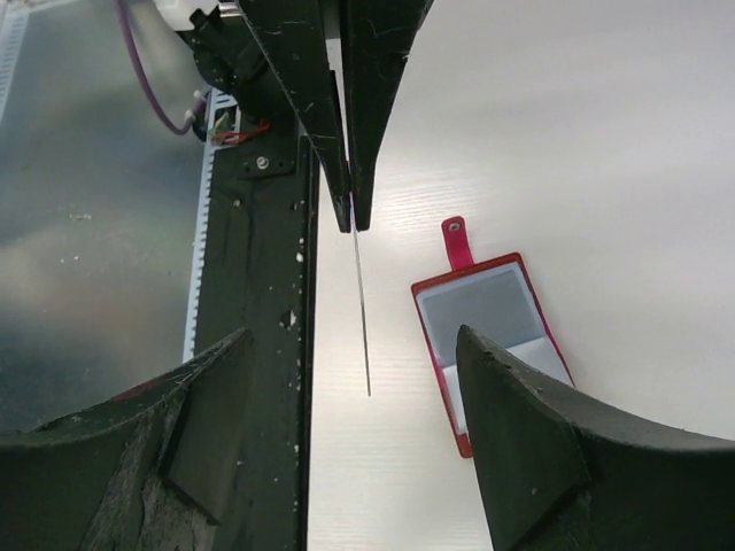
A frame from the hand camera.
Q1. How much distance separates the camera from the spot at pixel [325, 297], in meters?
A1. Its depth is about 0.45 meters.

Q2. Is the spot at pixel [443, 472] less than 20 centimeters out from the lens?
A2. No

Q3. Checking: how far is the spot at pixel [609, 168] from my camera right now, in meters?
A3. The camera is 0.41 meters from the spot at pixel [609, 168].

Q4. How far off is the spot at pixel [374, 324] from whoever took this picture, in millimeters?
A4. Maybe 427 millimeters.

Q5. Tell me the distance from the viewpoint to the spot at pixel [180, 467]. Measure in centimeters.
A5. Depth: 8 centimeters.

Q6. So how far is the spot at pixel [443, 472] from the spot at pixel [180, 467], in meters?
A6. Around 0.33 meters.

